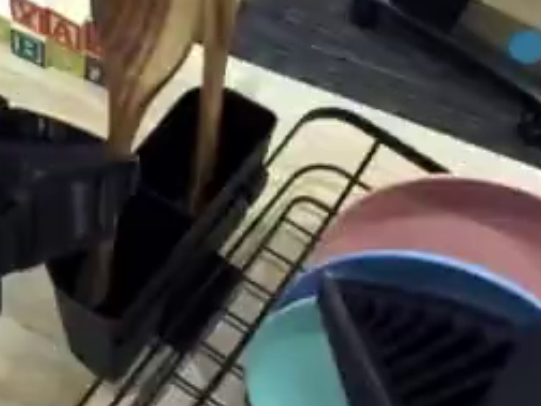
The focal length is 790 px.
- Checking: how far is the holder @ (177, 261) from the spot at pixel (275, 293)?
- 151 mm
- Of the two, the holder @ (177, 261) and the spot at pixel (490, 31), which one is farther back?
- the spot at pixel (490, 31)
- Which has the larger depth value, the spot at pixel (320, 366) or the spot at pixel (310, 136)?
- the spot at pixel (310, 136)
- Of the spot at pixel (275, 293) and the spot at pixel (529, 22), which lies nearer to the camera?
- the spot at pixel (275, 293)
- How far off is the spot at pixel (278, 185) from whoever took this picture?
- 578 mm
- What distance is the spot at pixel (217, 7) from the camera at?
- 437 mm
